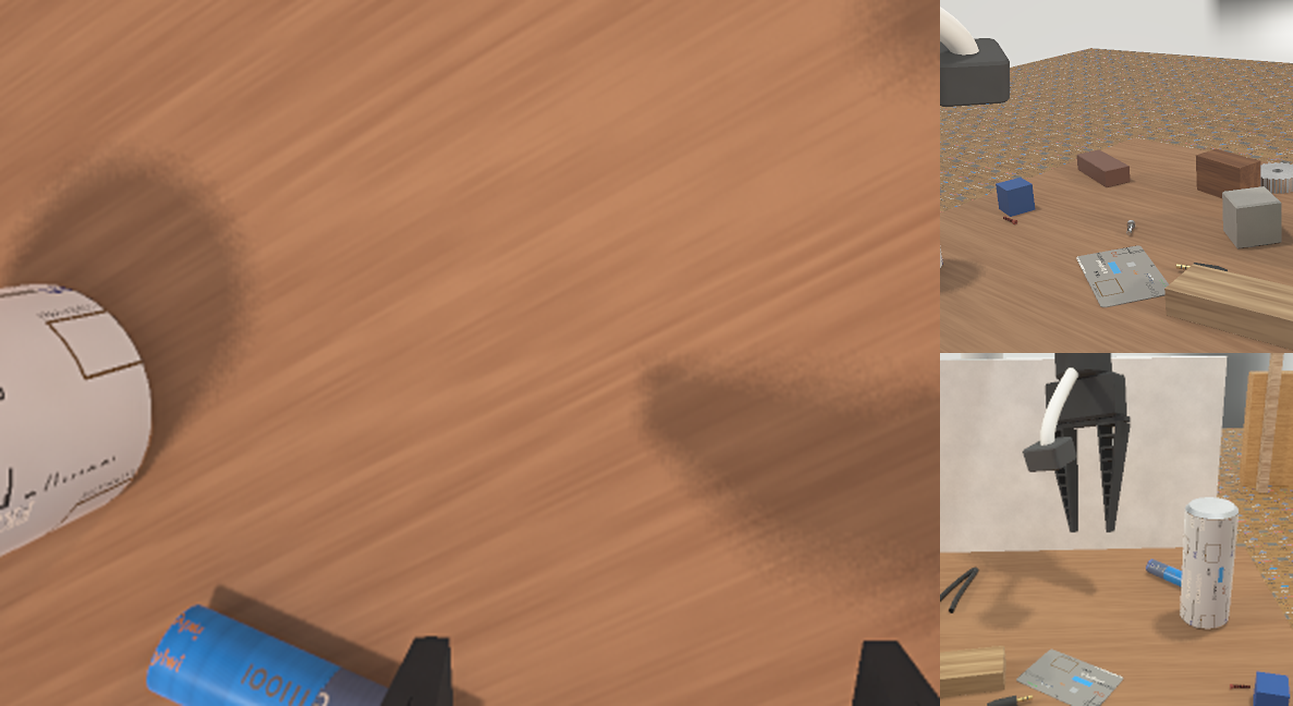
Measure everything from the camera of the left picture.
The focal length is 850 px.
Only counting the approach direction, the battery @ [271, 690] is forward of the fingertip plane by 56 millimeters.
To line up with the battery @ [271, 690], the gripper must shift left.
